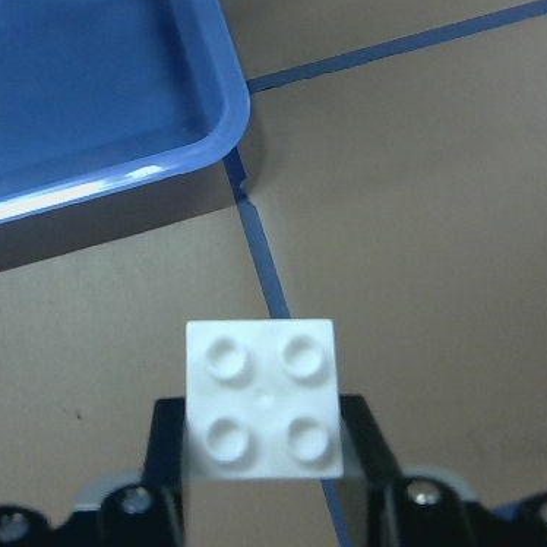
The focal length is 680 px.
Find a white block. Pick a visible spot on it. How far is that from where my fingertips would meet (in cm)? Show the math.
Where the fingertips would meet: at (259, 440), depth ≈ 16.0 cm
White block: at (262, 392), depth ≈ 14.0 cm
Forward = object depth - fingertip depth = 14.0 - 16.0 = -2.0 cm
Right of the fingertips ≈ -0.1 cm
Down from the fingertips ≈ -1.7 cm
Straight-line distance = √(forward² + right² + down²) = √((-2.0)² + (-0.1)² + (-1.7)²) = 2.6 cm
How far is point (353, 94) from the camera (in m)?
0.386
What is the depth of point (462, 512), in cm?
10.8
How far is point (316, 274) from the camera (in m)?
0.349
